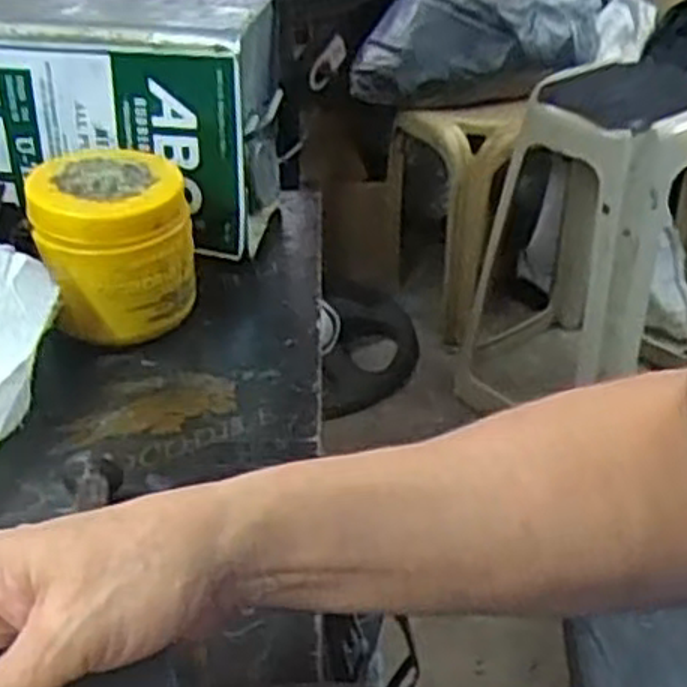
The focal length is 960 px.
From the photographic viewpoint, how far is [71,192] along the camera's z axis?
54.3cm

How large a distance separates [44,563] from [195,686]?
0.377 ft

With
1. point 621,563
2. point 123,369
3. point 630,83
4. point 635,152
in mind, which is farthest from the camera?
point 630,83

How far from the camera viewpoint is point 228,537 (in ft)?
1.03

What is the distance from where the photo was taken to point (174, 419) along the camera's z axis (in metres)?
0.52

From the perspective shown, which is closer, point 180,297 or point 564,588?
point 564,588

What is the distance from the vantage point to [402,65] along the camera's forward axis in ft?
5.37

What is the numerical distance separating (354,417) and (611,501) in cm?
129.8

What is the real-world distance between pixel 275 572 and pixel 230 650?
3.06 inches

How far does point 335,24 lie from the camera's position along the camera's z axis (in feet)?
4.70

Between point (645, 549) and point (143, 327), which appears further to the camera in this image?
point (143, 327)

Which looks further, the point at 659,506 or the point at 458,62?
the point at 458,62

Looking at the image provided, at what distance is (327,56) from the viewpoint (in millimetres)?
1500

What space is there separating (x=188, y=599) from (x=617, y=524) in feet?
0.51

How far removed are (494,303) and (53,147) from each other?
54.90 inches

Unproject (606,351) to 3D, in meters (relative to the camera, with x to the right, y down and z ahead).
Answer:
(0.414, 0.014, 1.549)

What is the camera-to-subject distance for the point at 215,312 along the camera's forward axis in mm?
611

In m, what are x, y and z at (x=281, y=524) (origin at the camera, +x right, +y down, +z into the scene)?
(-0.022, 0.063, 0.328)

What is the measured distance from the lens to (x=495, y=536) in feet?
1.13

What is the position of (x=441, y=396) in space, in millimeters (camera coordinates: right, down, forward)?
(178, 98, 1763)

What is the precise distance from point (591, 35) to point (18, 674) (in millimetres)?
1586

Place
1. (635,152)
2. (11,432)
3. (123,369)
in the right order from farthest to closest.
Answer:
(635,152) > (123,369) > (11,432)

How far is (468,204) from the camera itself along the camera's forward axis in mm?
1637
